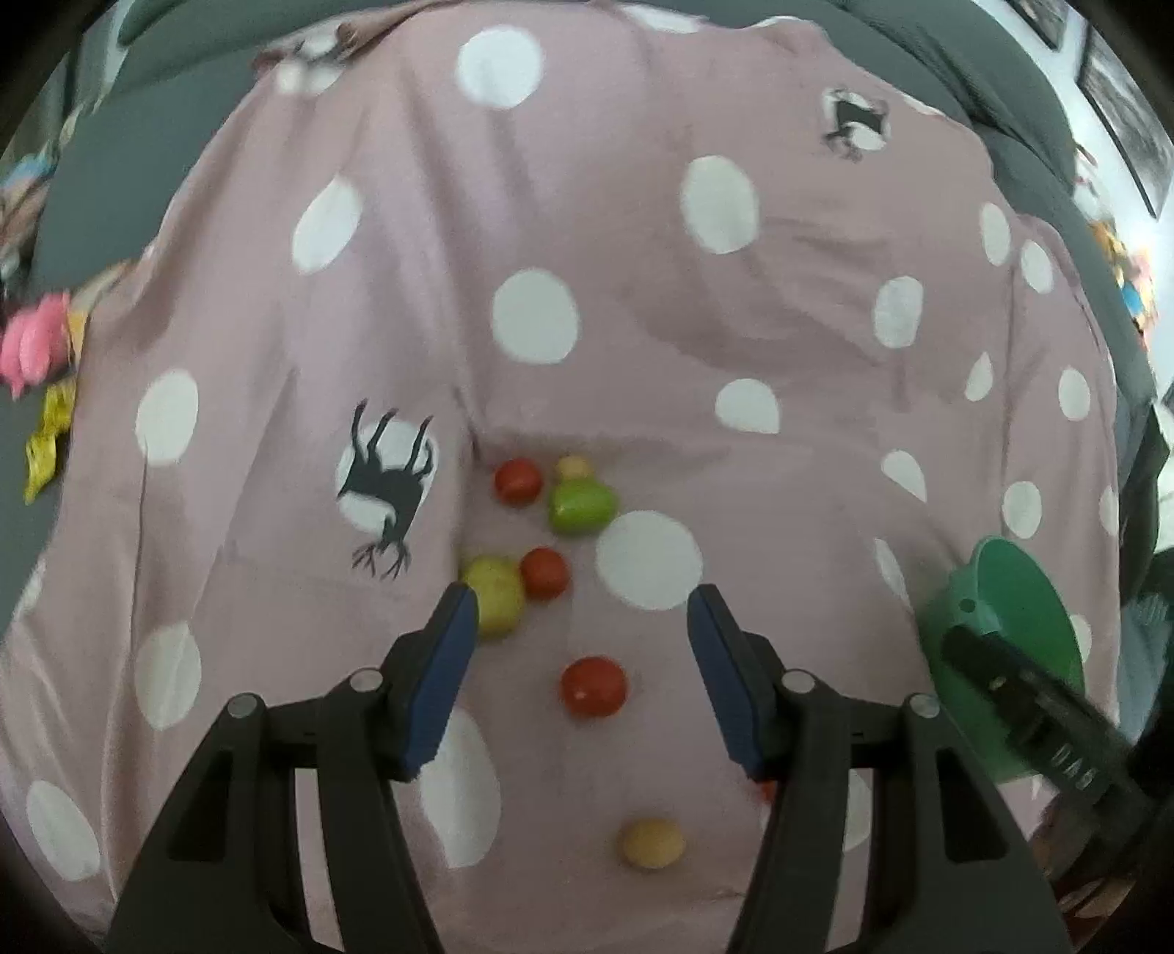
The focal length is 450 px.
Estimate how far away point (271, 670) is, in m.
0.171
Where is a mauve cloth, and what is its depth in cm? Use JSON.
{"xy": [695, 256], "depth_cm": 29.2}
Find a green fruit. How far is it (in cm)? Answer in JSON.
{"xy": [585, 505], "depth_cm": 25.5}
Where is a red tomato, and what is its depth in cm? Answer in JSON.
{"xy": [593, 684], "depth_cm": 18.7}
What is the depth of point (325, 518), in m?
0.231
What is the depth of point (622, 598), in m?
0.249
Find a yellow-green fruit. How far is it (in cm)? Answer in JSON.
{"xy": [495, 577], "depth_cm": 20.8}
